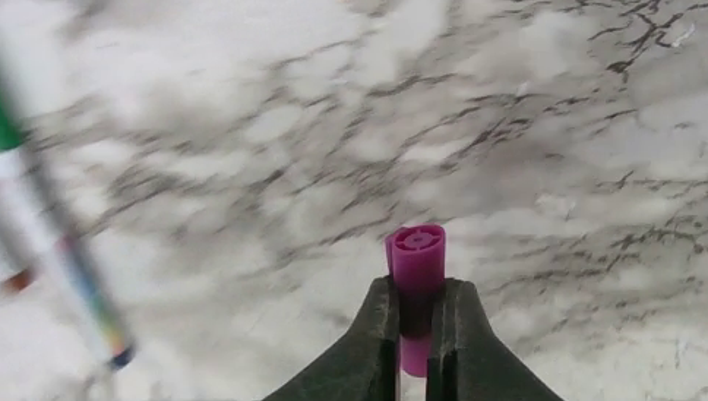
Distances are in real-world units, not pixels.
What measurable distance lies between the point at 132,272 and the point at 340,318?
0.273 ft

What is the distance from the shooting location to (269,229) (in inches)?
8.50

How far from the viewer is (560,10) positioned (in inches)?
5.69

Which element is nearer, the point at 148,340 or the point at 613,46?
the point at 613,46

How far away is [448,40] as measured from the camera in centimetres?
15.9

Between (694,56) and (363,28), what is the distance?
8.2 cm

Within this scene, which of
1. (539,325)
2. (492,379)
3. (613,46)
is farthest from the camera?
(539,325)

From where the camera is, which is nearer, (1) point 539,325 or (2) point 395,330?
(2) point 395,330

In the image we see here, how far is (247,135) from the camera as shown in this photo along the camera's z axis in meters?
0.198

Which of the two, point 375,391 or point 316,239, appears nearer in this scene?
point 375,391

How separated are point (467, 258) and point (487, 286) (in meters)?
0.012

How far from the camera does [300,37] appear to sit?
17.5 centimetres

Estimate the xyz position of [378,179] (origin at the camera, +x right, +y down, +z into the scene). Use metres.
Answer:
(0.008, -0.006, 0.189)

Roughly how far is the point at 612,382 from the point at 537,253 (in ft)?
0.183

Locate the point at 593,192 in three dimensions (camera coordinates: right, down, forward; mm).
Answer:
(65, -2, 165)

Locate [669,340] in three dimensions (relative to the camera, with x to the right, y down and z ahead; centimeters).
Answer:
(9.6, 4.3, 18.0)

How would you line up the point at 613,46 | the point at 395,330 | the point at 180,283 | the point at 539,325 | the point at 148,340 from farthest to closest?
the point at 148,340 > the point at 180,283 > the point at 539,325 > the point at 613,46 > the point at 395,330

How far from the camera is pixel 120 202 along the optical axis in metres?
0.235

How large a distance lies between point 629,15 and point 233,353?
0.192m

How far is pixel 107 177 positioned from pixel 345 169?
0.089 meters

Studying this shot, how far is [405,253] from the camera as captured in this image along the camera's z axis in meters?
0.131

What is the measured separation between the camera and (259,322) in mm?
243

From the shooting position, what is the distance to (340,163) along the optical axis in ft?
0.628
